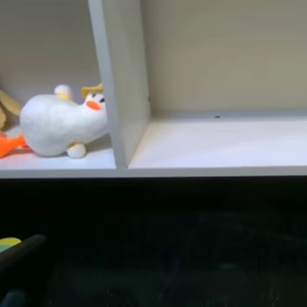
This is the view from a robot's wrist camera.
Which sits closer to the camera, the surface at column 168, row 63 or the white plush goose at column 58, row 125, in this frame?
white plush goose at column 58, row 125

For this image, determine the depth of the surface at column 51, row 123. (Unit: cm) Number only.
33.6

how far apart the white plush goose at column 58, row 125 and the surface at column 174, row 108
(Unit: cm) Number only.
20.0

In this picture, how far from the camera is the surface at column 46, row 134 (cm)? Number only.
34.1

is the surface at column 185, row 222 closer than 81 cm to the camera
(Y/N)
Y

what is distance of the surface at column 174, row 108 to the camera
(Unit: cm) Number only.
46.7

